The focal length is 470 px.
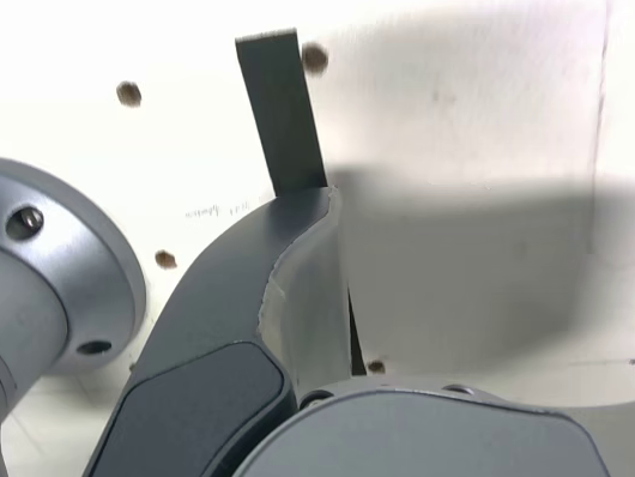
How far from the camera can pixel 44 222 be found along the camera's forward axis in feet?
0.576

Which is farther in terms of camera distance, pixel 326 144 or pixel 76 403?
pixel 76 403

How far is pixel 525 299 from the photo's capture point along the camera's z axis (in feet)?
0.608

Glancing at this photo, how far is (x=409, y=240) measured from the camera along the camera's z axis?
0.178m

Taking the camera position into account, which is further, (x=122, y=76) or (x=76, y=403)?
(x=76, y=403)

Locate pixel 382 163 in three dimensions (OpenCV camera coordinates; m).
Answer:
(0.023, -0.026, 0.163)

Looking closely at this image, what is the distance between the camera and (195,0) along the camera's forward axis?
0.471ft

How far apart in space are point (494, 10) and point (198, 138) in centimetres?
10.4

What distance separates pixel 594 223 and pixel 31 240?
206 millimetres

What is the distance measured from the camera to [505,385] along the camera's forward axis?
0.210 metres

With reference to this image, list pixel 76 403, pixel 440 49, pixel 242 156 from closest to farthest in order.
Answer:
pixel 440 49
pixel 242 156
pixel 76 403

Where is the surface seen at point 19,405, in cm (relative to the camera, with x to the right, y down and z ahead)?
(-16.1, 9.0, 25.7)

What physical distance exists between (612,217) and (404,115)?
0.278 ft

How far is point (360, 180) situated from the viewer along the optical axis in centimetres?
16.8

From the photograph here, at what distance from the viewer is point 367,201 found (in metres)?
0.171

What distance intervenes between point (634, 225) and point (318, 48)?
12.9 centimetres

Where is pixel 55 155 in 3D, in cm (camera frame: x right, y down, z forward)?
(-9.7, -3.1, 17.6)

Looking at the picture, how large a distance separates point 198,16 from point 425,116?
79mm

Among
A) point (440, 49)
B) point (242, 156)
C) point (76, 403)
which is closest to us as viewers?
point (440, 49)

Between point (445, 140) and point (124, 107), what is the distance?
0.111 m

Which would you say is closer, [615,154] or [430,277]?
[615,154]

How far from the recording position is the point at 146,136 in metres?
0.168

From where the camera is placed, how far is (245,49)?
0.149m
